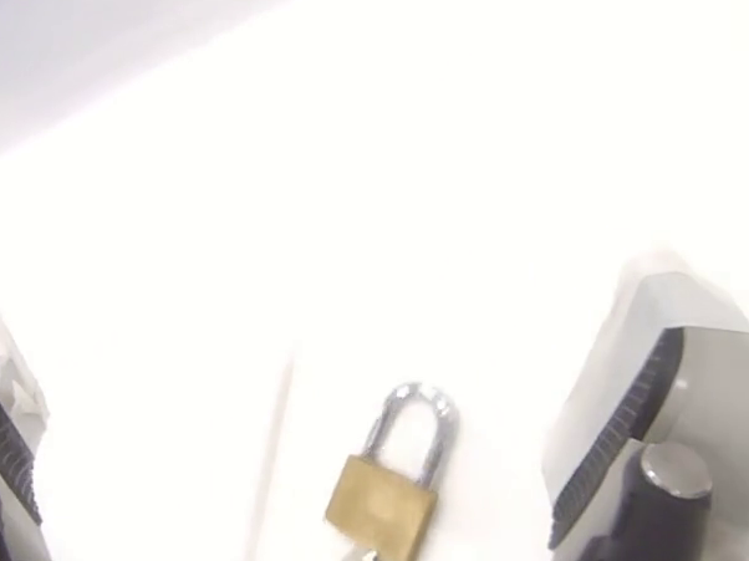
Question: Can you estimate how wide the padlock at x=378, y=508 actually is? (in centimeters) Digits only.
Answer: 3.9

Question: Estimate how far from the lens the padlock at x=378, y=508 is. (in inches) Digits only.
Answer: 10.4

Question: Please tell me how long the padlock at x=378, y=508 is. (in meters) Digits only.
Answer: 0.076

